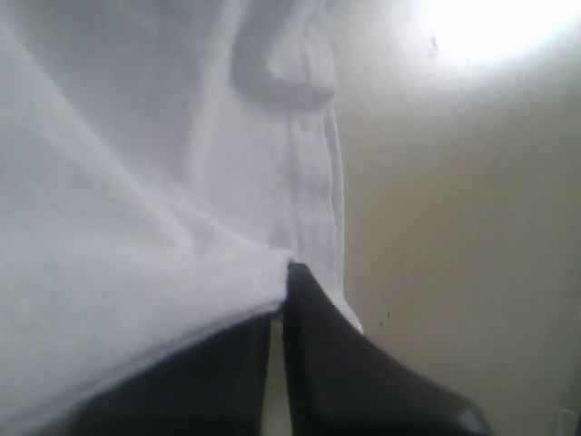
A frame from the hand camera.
Tell me the distance between the camera and point (215, 187). Use centimeters. Round it.

15

Give me the depth of point (502, 275). Use centimeters. Round it.

26

What depth would a depth sensor at the camera report for point (367, 242) (centimeters)? Round it.

19

Under 7 cm from the camera, point (176, 137)?

no

What's farther from the viewpoint: point (465, 262) or point (270, 305)?

point (465, 262)

Camera distance of point (238, 364) (centimeters)? Round it.

7

Distance from point (176, 137) to point (238, 364) (centimeters)? Round it.

9

